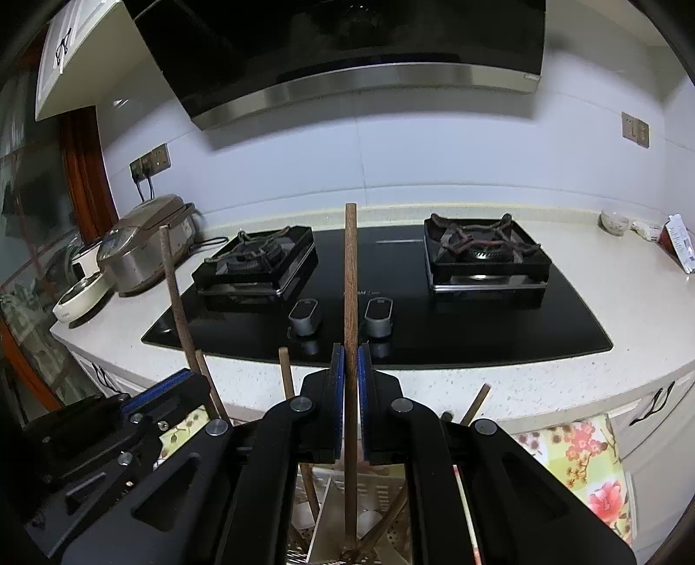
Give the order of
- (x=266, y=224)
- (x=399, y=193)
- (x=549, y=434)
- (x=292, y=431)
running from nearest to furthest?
(x=292, y=431)
(x=549, y=434)
(x=399, y=193)
(x=266, y=224)

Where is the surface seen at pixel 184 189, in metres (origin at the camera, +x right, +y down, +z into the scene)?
(-0.597, -0.357, 0.791)

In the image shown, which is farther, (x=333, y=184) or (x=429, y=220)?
(x=333, y=184)

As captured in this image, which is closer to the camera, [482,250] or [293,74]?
[482,250]

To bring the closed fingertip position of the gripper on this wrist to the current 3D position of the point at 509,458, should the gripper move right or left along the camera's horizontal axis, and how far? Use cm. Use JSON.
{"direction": "right", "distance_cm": 4.4}

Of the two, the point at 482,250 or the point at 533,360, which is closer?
the point at 533,360

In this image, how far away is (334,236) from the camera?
26.34 inches

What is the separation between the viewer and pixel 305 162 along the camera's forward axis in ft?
2.276

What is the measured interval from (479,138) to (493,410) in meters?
0.657

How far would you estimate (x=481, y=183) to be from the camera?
0.637 m

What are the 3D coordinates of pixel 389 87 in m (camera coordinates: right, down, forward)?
(0.103, -0.513, 0.541)

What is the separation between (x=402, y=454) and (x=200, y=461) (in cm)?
5.5

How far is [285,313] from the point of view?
1.375 feet

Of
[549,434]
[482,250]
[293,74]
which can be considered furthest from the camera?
[293,74]

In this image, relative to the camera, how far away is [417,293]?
1.362 ft

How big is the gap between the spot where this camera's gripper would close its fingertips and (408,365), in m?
0.191

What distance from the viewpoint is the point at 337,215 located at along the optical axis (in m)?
0.749

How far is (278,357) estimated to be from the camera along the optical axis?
338mm

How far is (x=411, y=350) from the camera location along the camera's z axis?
1.044 ft

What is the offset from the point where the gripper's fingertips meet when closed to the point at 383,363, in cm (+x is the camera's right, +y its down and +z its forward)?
(4.0, 5.4, 17.8)

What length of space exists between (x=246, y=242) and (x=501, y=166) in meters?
0.693

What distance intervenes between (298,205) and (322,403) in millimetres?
761

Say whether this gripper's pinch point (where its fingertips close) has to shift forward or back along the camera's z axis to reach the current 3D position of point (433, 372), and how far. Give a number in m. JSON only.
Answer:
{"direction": "forward", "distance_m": 0.158}

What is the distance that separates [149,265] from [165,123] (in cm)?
54.0

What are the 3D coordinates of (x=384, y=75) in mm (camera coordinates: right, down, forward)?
(78, -474, 456)

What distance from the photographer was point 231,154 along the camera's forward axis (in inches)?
27.67

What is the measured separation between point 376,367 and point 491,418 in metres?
0.146
